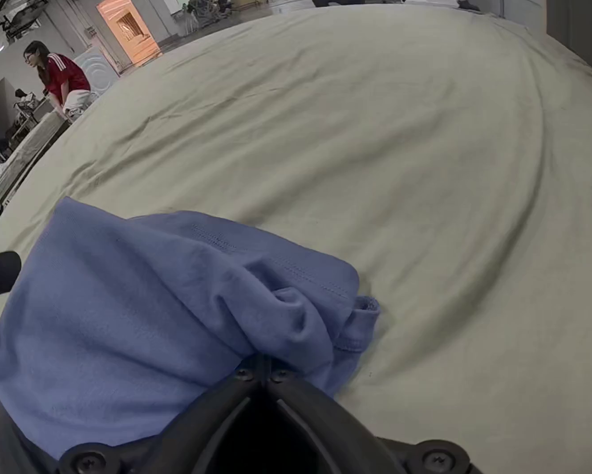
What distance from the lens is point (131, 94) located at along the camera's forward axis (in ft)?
1.61

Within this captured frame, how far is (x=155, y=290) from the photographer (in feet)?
0.50

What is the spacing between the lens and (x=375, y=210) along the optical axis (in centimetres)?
13.6

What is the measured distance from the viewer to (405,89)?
0.20 m

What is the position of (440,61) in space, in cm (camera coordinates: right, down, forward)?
(18.5, -21.6, 23.5)

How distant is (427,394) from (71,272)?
0.25m

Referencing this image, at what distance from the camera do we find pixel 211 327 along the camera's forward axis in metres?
0.14

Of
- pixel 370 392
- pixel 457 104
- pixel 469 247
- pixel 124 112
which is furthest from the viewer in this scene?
pixel 124 112

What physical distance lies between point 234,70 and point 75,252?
33.6 cm

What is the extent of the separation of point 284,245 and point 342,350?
0.248ft

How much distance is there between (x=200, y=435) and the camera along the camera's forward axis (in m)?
0.08

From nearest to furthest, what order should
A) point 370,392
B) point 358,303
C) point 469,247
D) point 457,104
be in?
point 370,392 → point 469,247 → point 358,303 → point 457,104

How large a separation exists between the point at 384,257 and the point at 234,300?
3.42 inches

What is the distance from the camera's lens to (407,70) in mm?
227

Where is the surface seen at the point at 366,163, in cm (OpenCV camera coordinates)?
(4.6, -4.8, 15.7)

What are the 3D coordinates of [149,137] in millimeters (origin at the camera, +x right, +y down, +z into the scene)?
(-177, -127, 264)

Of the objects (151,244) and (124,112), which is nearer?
(151,244)

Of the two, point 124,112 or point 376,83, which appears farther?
point 124,112

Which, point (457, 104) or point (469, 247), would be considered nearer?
point (469, 247)

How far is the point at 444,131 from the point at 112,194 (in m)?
0.31

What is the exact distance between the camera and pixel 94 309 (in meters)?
0.14

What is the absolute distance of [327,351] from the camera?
0.458 feet

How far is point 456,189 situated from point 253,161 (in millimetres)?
139
